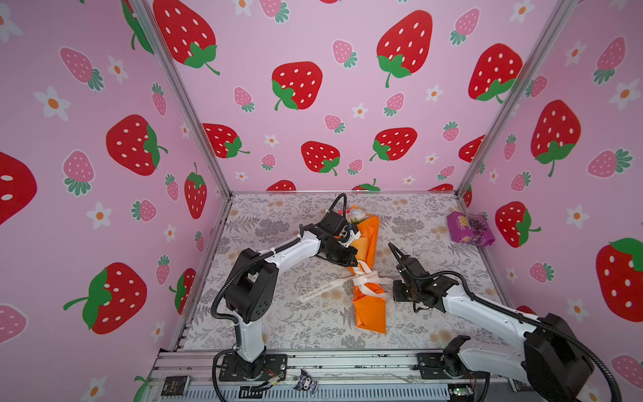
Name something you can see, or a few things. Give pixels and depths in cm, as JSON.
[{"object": "purple snack bag", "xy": [469, 229], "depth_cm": 102.1}, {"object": "aluminium base rail frame", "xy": [178, 375], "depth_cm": 73.3}, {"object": "small black box", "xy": [173, 385], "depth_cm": 70.6}]
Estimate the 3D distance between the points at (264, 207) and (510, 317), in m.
1.005
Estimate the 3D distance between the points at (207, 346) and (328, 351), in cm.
39.3
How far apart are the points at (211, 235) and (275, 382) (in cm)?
69.2
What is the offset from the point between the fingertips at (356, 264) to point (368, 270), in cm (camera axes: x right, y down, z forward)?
4.3, 2.0, -0.2
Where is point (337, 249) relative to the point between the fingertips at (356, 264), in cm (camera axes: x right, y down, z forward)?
-7.0, -6.9, -9.9
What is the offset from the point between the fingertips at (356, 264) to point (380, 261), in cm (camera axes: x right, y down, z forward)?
10.8, 1.0, 11.1
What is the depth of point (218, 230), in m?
1.143
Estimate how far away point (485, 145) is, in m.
1.043
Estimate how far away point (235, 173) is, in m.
1.187
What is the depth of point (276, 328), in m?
0.829
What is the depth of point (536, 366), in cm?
42.4
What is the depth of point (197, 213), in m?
1.009
